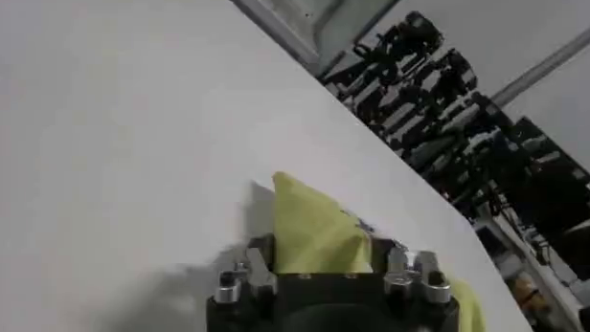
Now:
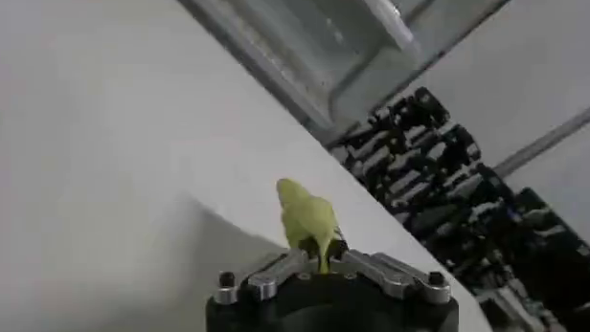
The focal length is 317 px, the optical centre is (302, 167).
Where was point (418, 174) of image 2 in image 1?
[411, 107]
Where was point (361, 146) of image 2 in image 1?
[352, 81]
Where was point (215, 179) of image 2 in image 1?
[165, 85]
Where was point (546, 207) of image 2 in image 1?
[543, 135]
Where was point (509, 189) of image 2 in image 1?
[506, 118]
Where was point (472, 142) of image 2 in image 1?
[468, 68]
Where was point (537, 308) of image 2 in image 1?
[530, 234]
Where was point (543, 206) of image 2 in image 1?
[540, 134]
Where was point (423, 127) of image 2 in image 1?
[416, 55]
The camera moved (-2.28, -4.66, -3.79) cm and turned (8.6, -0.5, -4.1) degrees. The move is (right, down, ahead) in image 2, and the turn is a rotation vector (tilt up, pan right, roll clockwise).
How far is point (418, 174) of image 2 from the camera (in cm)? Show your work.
Same point in image 1: (411, 107)
Lens distortion: small
Without the rotation = (411, 107) rotated by (-8.6, 0.5, 4.1) degrees = (415, 163)
Disparity in y = 163 - 174 = -11 px
Pixels from centre = 163 - 167 = -4 px
Depth = (focal length * move down - pixels from centre * move ahead) / disparity = (317 * (-4.66) - (-4) * (-3.79)) / (-11) = (-1477.22 - 15.16) / (-11) = -1492.38 / (-11) = 135.7 cm
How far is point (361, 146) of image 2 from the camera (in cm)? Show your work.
Same point in image 1: (352, 81)
Lens distortion: small
Without the rotation = (352, 81) rotated by (-8.6, 0.5, 4.1) degrees = (358, 134)
Disparity in y = 134 - 146 = -12 px
Pixels from centre = 134 - 167 = -33 px
Depth = (focal length * move down - pixels from centre * move ahead) / disparity = (317 * (-4.66) - (-33) * (-3.79)) / (-12) = (-1477.22 - 125.07) / (-12) = -1602.29 / (-12) = 133.5 cm
